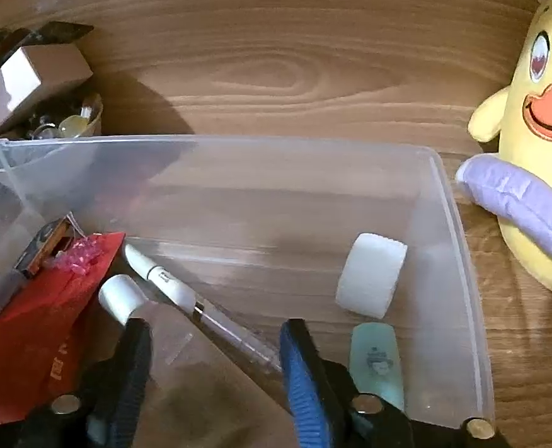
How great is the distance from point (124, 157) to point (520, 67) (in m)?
0.236

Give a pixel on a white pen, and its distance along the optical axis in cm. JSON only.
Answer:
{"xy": [169, 287], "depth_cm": 19.1}

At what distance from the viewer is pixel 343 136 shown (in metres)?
0.296

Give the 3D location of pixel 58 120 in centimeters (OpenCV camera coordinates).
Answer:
(-15.6, -7.8, 24.4)

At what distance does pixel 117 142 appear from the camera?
0.604ft

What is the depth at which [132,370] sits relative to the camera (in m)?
0.089

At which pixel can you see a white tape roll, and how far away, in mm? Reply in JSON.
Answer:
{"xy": [371, 274], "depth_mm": 171}

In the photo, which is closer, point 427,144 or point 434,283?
point 434,283

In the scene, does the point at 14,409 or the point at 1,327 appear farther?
the point at 1,327

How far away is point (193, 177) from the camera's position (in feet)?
0.644

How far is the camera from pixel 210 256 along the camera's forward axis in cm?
22.4

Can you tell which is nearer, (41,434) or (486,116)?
(41,434)

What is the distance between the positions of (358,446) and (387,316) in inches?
4.94

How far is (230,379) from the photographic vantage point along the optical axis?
155 millimetres

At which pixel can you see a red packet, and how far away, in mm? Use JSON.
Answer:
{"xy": [31, 340], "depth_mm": 152}

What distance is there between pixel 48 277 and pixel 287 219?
0.455 ft

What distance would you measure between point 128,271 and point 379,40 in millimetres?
222

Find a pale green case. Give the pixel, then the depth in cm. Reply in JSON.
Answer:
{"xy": [377, 359], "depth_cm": 16.0}

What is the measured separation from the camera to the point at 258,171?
189 mm

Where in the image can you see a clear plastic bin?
(465, 271)

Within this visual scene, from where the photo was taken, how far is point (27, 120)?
24.0 cm

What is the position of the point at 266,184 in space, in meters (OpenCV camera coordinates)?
(-0.004, -0.020, 0.194)
